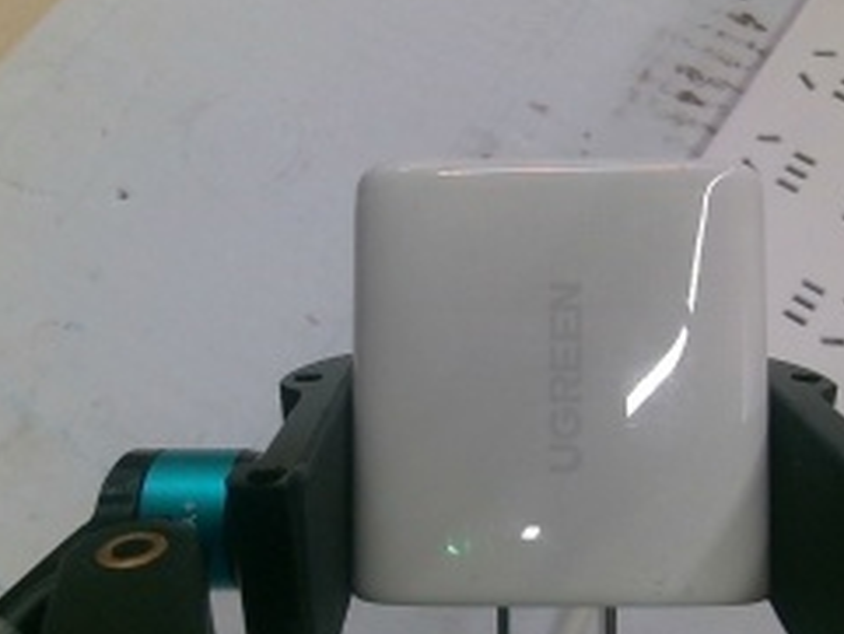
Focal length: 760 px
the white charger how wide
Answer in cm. It's about 5.2 cm across.
